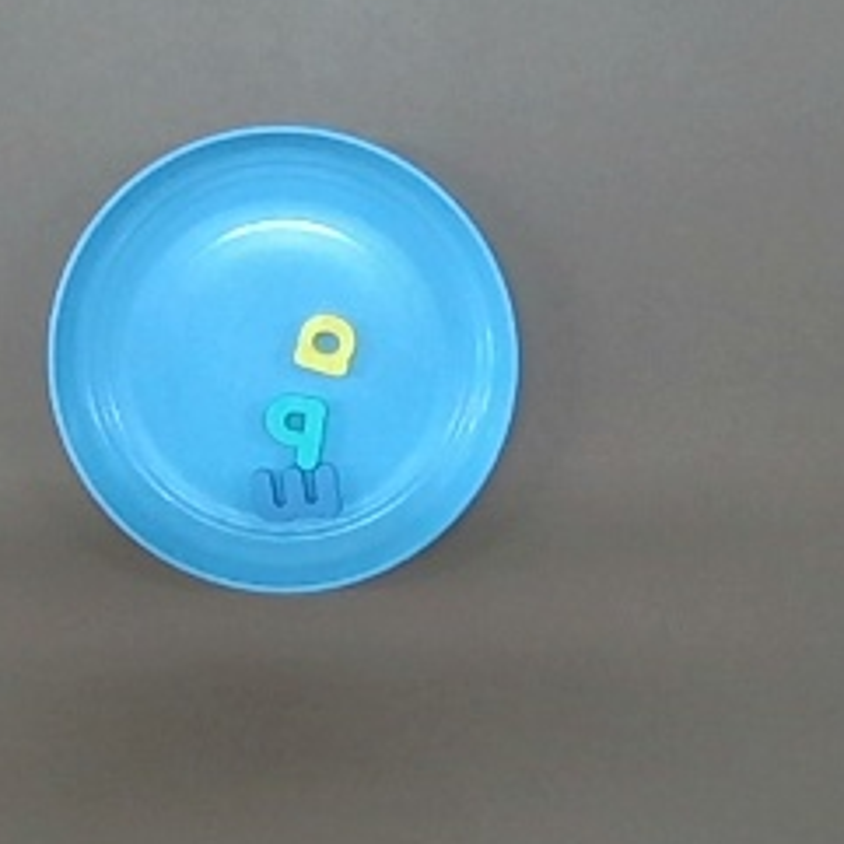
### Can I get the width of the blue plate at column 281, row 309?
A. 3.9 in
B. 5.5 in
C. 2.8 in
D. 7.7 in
D

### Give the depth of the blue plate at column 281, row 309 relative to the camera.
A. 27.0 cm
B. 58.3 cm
B

